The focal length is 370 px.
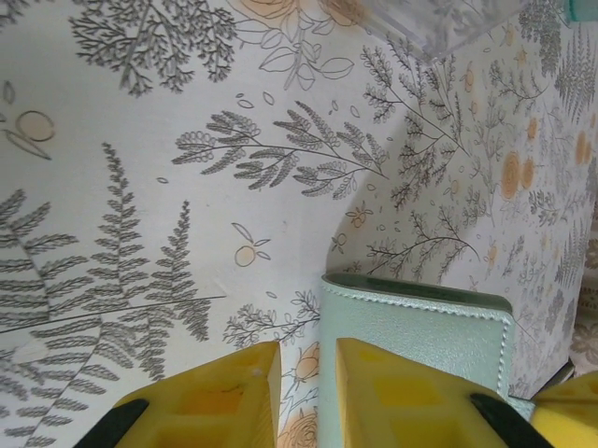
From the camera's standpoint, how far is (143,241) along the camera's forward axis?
109 mm

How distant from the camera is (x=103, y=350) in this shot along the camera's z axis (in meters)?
0.11

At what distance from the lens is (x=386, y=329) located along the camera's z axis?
138mm

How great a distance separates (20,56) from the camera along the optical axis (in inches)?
3.34

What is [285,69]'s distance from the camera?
13.5cm

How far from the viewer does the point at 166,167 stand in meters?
0.11

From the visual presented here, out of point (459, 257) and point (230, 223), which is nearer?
point (230, 223)

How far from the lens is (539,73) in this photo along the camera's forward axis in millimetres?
311

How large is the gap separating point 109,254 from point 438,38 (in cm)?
19.5

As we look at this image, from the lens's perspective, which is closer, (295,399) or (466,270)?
(295,399)

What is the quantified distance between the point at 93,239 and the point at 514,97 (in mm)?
306

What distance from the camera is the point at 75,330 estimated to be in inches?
3.95

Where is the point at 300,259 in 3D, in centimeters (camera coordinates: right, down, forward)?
(-0.1, 1.5, 15.4)

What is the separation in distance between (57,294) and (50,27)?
0.07 m

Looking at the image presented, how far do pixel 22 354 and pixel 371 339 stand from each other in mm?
111

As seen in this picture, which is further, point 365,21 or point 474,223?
point 474,223

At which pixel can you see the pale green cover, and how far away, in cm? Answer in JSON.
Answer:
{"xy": [421, 323], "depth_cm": 13.2}

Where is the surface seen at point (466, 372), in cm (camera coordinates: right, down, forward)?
(5.9, 5.3, 12.9)
